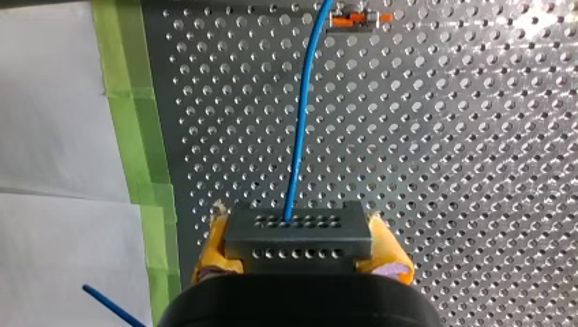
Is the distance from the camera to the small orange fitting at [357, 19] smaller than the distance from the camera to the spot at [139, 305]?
Yes.
